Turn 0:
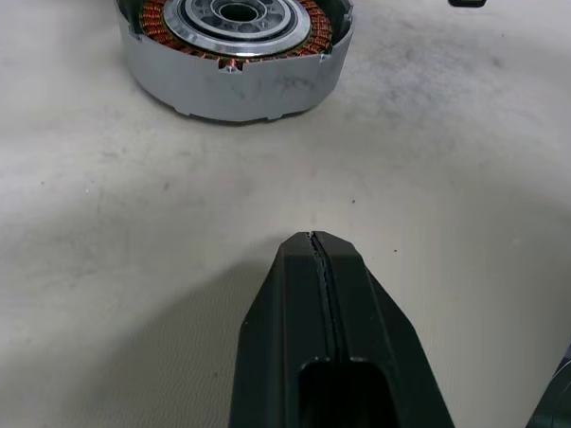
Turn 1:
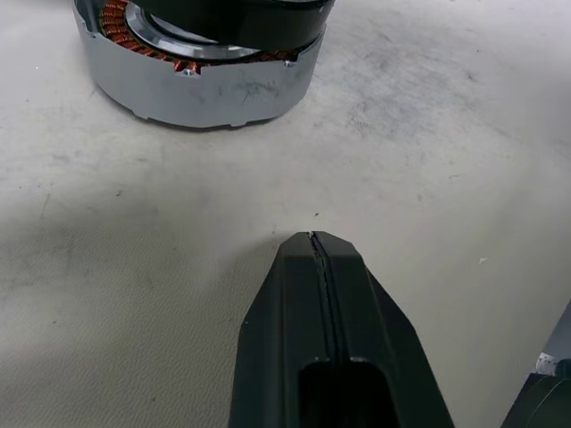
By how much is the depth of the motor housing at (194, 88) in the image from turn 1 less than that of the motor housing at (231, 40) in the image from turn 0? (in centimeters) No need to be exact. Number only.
2
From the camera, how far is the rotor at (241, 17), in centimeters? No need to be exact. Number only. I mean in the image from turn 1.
10
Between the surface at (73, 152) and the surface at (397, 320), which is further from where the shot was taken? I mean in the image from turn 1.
surface at (73, 152)
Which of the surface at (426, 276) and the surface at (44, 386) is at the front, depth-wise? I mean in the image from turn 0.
surface at (44, 386)
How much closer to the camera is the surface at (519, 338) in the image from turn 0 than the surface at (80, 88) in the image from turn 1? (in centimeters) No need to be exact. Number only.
3
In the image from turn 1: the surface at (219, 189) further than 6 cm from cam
Yes
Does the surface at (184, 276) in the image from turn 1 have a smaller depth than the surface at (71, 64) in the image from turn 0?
Yes
